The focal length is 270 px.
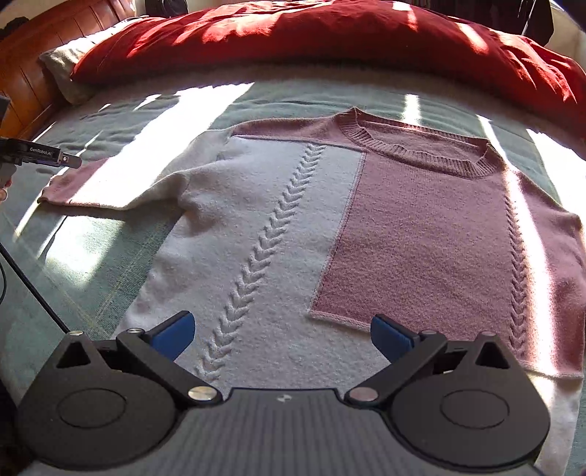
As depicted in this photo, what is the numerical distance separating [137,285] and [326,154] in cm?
24.2

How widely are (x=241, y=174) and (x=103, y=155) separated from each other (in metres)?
0.327

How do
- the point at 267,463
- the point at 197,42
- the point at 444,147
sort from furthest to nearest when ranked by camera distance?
1. the point at 197,42
2. the point at 444,147
3. the point at 267,463

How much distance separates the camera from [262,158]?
29.8 cm

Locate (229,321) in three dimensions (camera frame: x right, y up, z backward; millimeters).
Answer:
(-40, -53, -197)

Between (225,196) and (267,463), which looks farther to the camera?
(225,196)

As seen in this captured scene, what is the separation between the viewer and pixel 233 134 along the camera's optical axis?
0.330 meters

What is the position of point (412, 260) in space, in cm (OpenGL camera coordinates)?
(10.3, -0.7, -20.1)

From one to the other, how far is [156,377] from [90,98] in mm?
1177

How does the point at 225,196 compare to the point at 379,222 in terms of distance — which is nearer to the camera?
the point at 379,222

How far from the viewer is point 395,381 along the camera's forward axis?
0.061 metres

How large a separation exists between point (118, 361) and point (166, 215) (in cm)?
22.3

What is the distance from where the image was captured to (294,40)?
46.4 centimetres

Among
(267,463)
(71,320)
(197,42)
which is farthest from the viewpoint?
(197,42)

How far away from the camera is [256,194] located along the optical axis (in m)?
0.264

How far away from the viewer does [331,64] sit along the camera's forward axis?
1.594 feet

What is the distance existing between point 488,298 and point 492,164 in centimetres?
19.5

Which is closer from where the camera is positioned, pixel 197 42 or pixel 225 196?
pixel 225 196

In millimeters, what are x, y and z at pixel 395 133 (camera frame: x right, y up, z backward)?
(143, 150, -307)

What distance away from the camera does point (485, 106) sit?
0.364 meters

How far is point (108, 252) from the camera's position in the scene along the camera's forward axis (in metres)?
0.260

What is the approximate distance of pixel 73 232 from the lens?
0.291 m

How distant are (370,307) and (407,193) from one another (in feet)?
0.409
